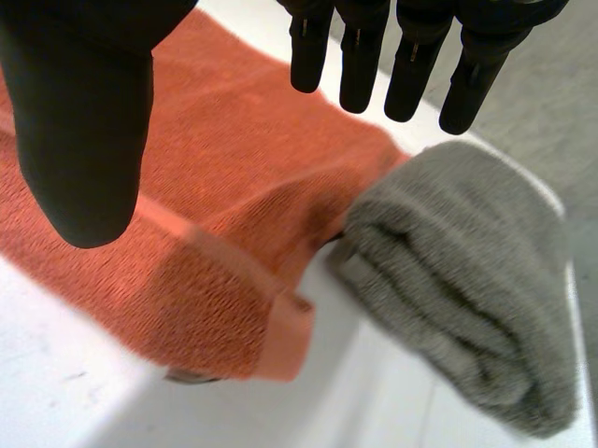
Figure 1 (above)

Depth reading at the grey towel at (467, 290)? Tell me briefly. 0.207 meters from the camera.
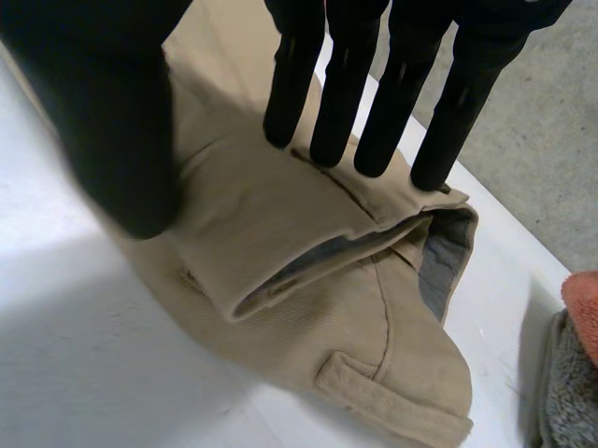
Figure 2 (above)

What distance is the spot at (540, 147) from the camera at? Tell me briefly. Estimated at 0.514 meters.
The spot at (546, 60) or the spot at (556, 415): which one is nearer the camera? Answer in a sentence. It looks like the spot at (556, 415) is nearer.
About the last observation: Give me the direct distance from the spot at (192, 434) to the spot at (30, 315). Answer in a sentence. It comes to 0.061 meters.
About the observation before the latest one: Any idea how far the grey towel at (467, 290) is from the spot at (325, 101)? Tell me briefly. roughly 0.291 meters
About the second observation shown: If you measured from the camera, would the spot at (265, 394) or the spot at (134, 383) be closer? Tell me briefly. The spot at (134, 383), by the look of it.
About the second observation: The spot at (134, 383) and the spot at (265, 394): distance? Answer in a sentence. I get 0.047 meters.
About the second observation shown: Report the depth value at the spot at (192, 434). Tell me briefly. About 0.113 meters from the camera.
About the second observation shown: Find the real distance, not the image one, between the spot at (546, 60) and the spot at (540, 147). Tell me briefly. About 0.116 meters, straight-line.
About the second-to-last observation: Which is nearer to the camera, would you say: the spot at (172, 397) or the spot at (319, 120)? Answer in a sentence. The spot at (172, 397) sits closer.
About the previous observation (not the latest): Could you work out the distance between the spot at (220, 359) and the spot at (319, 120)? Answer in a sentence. That's roughly 0.288 meters.
